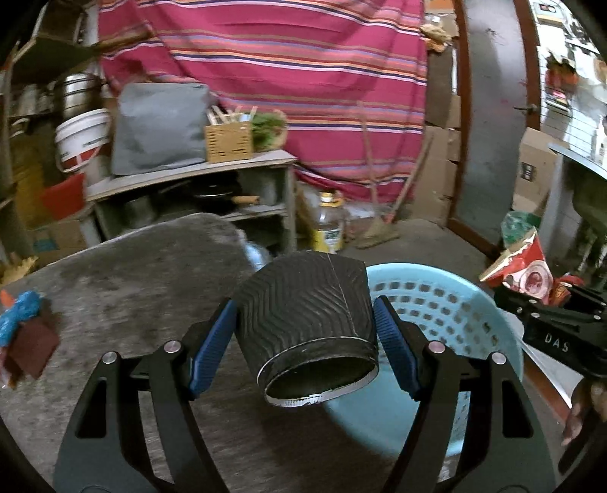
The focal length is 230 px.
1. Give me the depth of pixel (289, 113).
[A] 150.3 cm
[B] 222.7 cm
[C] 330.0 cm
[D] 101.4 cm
[D]
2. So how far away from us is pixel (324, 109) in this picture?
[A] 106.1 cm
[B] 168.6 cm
[A]
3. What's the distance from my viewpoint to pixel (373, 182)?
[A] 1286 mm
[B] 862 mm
[A]
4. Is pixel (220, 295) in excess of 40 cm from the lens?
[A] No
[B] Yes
[A]
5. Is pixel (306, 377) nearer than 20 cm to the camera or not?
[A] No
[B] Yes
[B]
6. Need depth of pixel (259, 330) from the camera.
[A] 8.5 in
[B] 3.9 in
[B]
